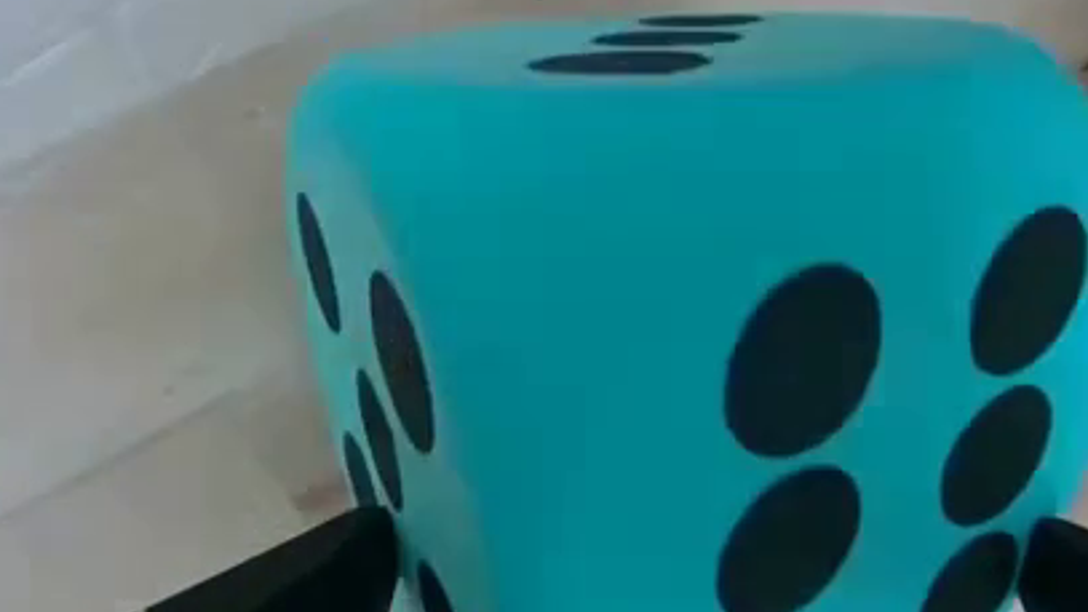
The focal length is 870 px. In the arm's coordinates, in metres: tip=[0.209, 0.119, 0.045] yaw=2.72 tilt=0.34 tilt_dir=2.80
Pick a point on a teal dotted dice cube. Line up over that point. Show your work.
Teal dotted dice cube: at (696, 383)
Where the gripper would land: (713, 546)
Offset right in the image ≈ -0.015 m
Offset up in the image ≈ 0.032 m
Image right, in the arm's axes = (cos(yaw), sin(yaw)) = (cos(2.72), sin(2.72)) = (-0.912, 0.409)
Image up, in the arm's axes = (-sin(yaw), cos(yaw)) = (-0.409, -0.912)
Move = offset right * image right + offset up * image up = -0.015 * (-0.912, 0.409) + 0.032 * (-0.409, -0.912) = (0.001, -0.035) m
New position = tip + move = (0.209, 0.119) + (0.001, -0.035) = (0.210, 0.084) m
Distance to move = sqrt(0.001^2 + (-0.035)^2) = 0.035 m
Already lined up (within 0.02 m)? 0.035 >= 0.02, so no
